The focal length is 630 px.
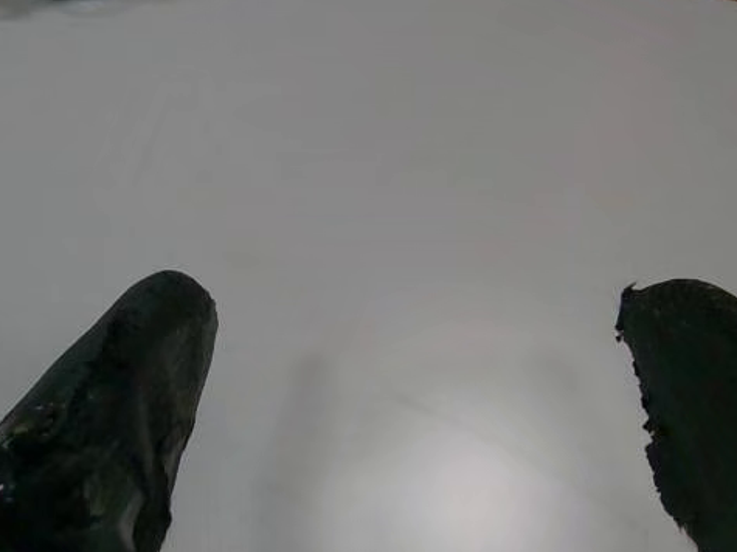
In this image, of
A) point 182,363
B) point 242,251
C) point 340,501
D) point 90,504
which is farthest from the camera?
point 242,251

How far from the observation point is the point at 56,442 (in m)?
0.061

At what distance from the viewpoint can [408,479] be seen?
178 mm

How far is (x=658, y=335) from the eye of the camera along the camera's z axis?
0.296 ft

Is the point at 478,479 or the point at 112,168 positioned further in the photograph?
the point at 112,168

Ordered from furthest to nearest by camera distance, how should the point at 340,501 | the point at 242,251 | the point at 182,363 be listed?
the point at 242,251, the point at 340,501, the point at 182,363

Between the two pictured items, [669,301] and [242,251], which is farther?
[242,251]

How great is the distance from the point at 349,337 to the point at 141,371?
0.472 ft

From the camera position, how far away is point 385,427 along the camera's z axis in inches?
7.49

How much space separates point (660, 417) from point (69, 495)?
7.7 centimetres

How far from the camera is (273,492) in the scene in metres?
0.175

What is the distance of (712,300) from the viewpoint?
82 millimetres

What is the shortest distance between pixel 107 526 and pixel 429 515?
0.393 feet

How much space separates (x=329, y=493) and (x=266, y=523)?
1.9 cm

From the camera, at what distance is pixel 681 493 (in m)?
0.085

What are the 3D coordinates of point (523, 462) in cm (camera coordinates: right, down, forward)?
(4.4, 5.3, 18.0)

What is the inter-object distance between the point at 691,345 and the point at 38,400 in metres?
0.078

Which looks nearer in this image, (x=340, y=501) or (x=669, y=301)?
(x=669, y=301)

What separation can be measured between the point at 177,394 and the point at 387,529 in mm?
104

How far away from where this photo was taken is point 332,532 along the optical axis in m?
0.167

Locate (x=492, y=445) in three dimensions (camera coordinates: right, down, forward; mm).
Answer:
(36, 50, 185)

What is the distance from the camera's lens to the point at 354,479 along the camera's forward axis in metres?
0.178

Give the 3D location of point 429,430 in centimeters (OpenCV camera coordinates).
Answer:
(1.8, 4.6, 18.9)
